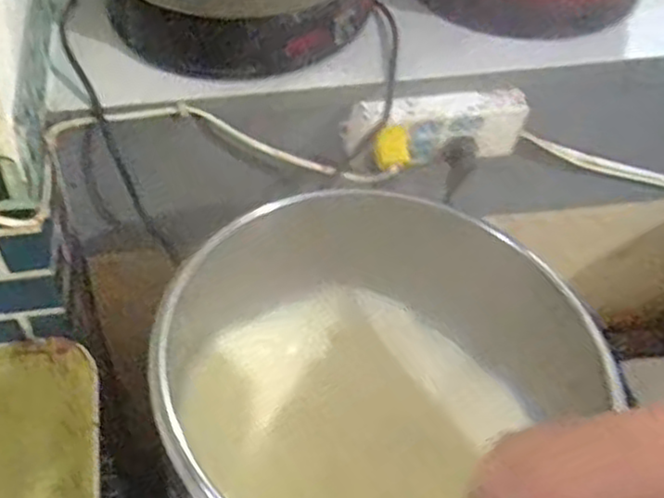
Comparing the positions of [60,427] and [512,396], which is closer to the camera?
[60,427]

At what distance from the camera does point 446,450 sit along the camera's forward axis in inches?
33.50

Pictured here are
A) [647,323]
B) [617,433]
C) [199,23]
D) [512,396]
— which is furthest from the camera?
[647,323]

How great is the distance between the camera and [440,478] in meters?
0.846

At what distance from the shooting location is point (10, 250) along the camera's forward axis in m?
0.649

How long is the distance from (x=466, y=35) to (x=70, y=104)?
0.458 metres

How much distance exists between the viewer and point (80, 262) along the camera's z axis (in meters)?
0.864

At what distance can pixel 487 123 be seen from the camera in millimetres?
813

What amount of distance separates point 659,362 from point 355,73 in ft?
2.385

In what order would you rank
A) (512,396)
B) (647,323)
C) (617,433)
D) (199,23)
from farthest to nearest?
(647,323), (512,396), (199,23), (617,433)

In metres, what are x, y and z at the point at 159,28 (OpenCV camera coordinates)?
(-0.174, -0.222, 0.706)

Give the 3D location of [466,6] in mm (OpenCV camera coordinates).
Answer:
(140, -267, 835)

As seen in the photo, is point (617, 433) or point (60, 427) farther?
point (60, 427)

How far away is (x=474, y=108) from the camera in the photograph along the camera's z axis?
31.38 inches

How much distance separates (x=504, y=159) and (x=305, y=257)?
0.831 ft

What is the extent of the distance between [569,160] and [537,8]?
207 millimetres

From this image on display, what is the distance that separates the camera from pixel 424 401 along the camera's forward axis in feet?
2.807

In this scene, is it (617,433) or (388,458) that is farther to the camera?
(388,458)

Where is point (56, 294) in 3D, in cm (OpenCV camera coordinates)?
(-29.1, 4.9, 73.7)

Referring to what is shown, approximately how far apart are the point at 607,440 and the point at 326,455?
463 mm

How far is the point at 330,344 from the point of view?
85.8 cm

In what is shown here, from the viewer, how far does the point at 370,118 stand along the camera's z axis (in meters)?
0.780

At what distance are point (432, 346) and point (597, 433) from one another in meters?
0.423
